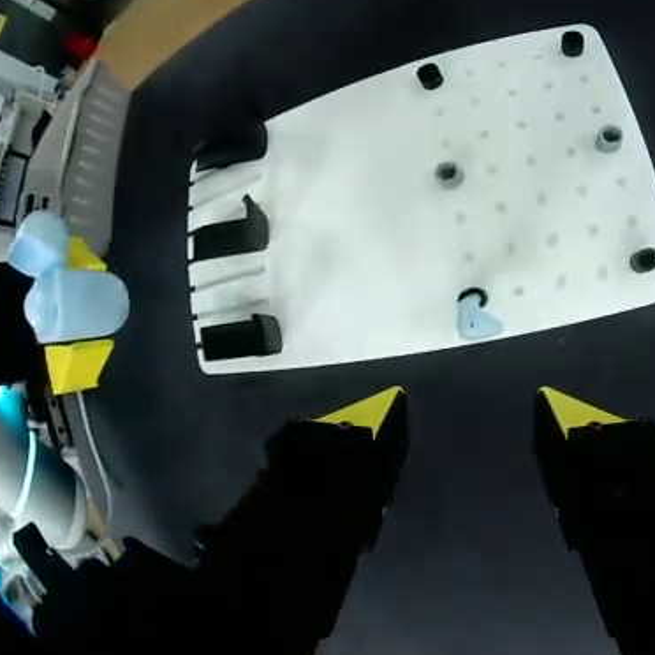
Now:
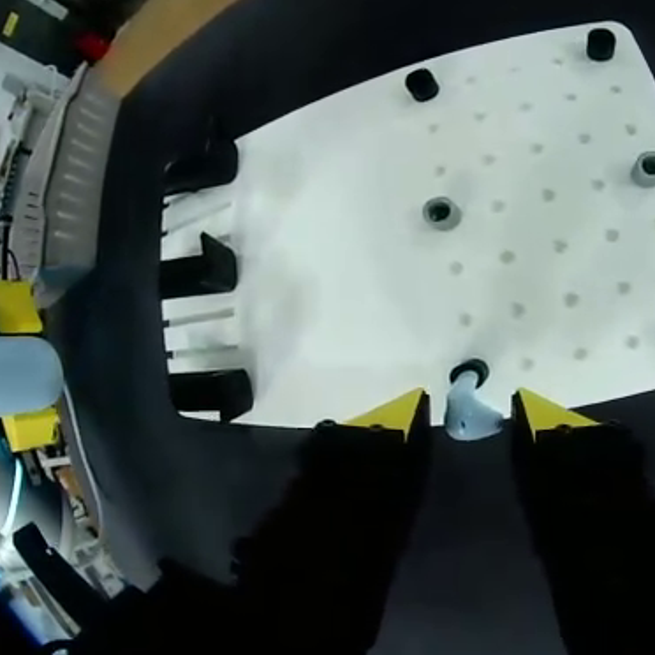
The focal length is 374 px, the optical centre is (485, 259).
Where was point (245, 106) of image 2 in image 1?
[265, 94]
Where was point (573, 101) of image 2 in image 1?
[550, 88]
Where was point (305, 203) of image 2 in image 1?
[331, 172]
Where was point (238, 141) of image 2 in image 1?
[267, 123]
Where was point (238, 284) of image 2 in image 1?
[269, 244]
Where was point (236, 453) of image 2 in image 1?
[258, 400]
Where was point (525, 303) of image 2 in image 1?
[516, 244]
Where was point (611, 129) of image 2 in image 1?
[580, 109]
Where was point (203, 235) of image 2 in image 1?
[245, 198]
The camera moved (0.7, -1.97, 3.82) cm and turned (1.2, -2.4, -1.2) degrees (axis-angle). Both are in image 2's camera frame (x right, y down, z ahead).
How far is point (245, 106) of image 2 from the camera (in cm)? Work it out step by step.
Same point in image 1: (265, 94)
Lens distortion: too large to triangulate
Estimated depth ≈ 18.5 cm
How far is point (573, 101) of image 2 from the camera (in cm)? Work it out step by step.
Same point in image 1: (550, 88)
Lens distortion: too large to triangulate
Estimated depth ≈ 14.3 cm
